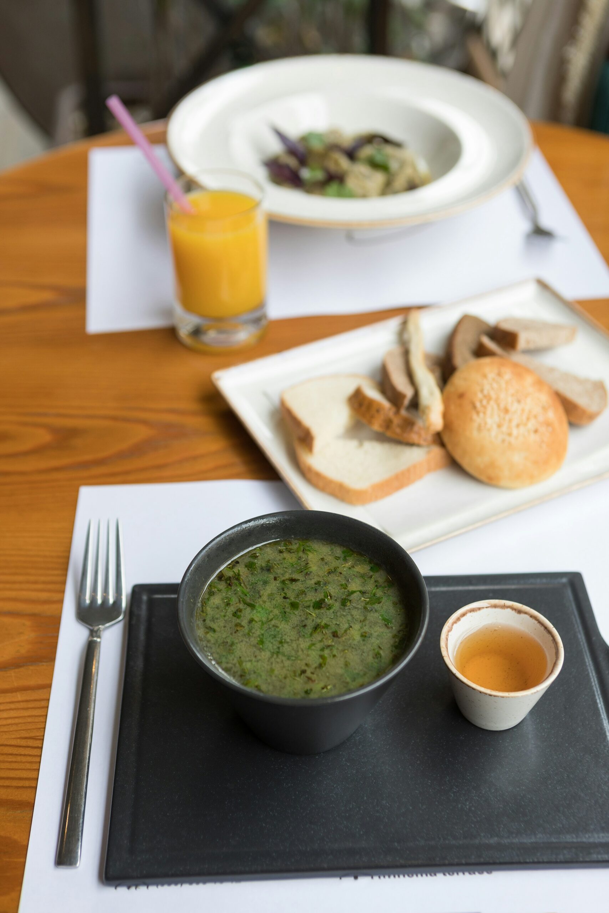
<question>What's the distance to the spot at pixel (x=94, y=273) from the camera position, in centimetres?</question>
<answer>About 88.1cm.</answer>
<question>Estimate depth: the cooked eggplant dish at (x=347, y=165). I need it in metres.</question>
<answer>About 0.926m.</answer>
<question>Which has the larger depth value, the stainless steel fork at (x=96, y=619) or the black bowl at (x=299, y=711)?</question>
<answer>The stainless steel fork.</answer>
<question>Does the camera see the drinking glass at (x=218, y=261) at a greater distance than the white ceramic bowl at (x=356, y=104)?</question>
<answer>Nope.</answer>
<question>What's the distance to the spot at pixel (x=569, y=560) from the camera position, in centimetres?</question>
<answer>About 67.2cm.</answer>
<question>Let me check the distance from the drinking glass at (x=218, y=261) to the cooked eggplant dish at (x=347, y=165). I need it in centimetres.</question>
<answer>About 19.7cm.</answer>
